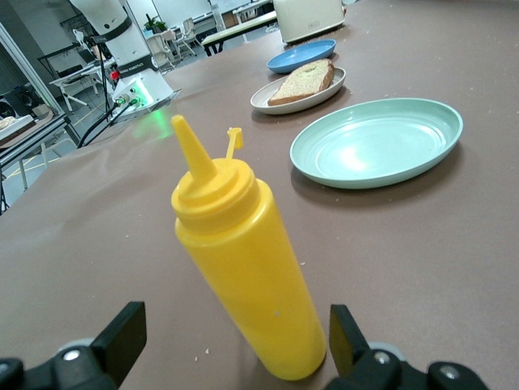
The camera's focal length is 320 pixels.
### Sideways adjustment for the bottle? In millimetres, please.
3 to the right

### What vertical correction in the tool frame aligns the tool tip with the bottle? In millimetres, please.
35 up

